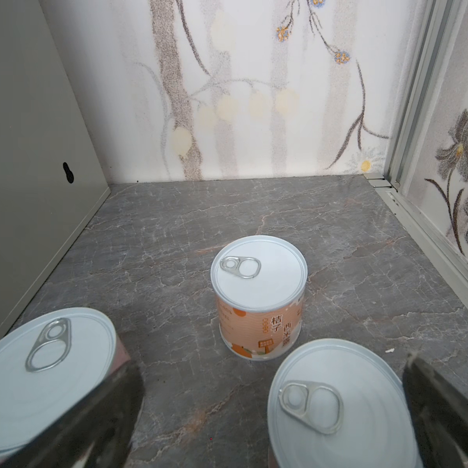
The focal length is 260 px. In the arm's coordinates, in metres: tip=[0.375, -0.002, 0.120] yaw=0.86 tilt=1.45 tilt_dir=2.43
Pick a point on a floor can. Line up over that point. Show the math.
Floor can: pixel (339, 418)
Spot straight below the gripper: (272, 438)
Error right in the image ~ 0.033 m
Error up in the image ~ 0.007 m
Image right, in the arm's axes = (cos(yaw), sin(yaw)) = (cos(0.86), sin(0.86)) = (0.652, 0.758)
Image up, in the arm's axes = (-sin(yaw), cos(yaw)) = (-0.758, 0.652)
Move = error right * image right + error up * image up = 0.033 * (0.652, 0.758) + 0.007 * (-0.758, 0.652) = (0.016, 0.030) m
Goal = tip + move = (0.375, -0.002) + (0.016, 0.030) = (0.391, 0.028) m
Distance to move = sqrt(0.016**2 + 0.030**2) = 0.034 m
Lined up before the move (within 0.02 m)? 0.034 >= 0.02, so no
